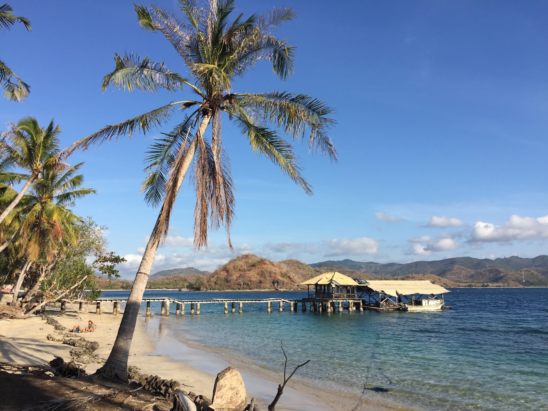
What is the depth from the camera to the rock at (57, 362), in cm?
716.8
